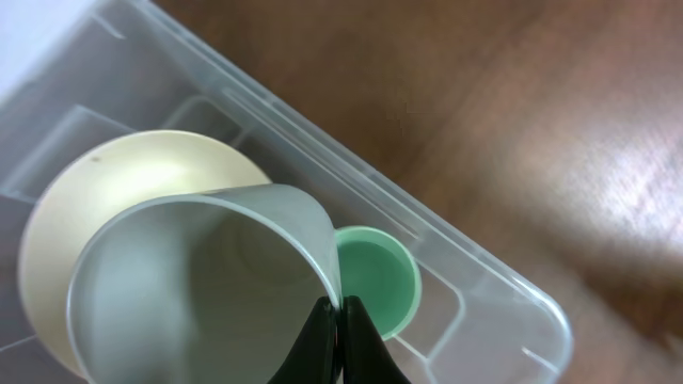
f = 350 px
Along the gripper's pointing direction, the container near (x=131, y=73) lies ahead of the fingertips by 23.7cm.
Measured in the wrist cam image, the container near (x=131, y=73)'s vertical distance from the end effector's aim line is 3.5cm up.
Horizontally, the container near (x=131, y=73) is offset from the gripper to the left.
